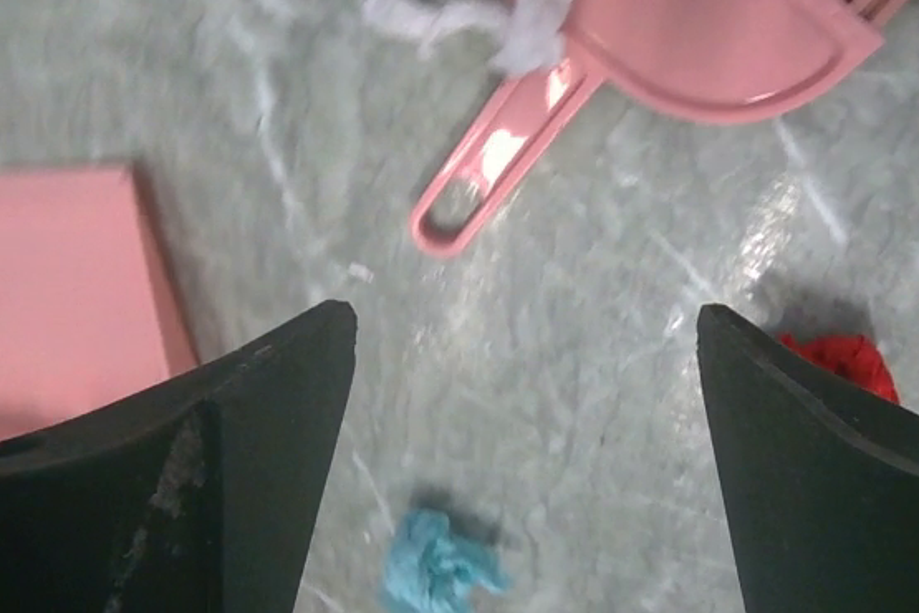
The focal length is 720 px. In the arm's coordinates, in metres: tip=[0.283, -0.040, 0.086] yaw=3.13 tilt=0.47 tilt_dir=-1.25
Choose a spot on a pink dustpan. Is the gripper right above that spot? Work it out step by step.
Pink dustpan: at (7, 312)
Going straight down, the gripper lands at: (575, 179)
Gap right in the picture ~ -0.219 m
Gap up in the picture ~ -0.065 m
Picture right, in the arm's axes = (cos(yaw), sin(yaw)) = (cos(3.13), sin(3.13)) = (-1.000, 0.012)
Picture up, in the arm's axes = (-sin(yaw), cos(yaw)) = (-0.012, -1.000)
Move = gap right * picture right + gap up * picture up = -0.219 * (-1.000, 0.012) + (-0.065) * (-0.012, -1.000) = (0.220, 0.062) m
Target = tip + move = (0.283, -0.040) + (0.220, 0.062) = (0.503, 0.022) m
Length of the move = sqrt(0.220**2 + 0.062**2) = 0.229 m
Lined up (within 0.02 m)? 0.229 >= 0.02, so no
